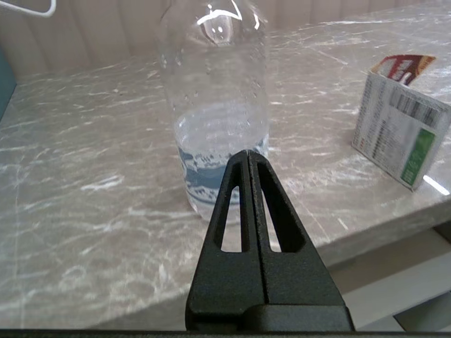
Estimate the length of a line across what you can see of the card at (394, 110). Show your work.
Actual size ≈ 8.0 cm
Edge pixels: (361, 95), (446, 134)
Size in pixels = √((446 - 361)² + (134 - 95)²) = 94 px
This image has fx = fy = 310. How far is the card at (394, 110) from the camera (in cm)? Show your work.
Distance = focal length × actual size / size in pixels = 310 × 8.0 / 94 = 26.4 cm
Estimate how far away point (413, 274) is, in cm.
65.8
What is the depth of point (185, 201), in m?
0.278
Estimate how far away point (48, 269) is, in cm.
23.3
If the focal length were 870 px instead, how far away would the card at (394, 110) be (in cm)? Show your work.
Distance = focal length × actual size / size in pixels = 870 × 8.0 / 94 = 74.0 cm
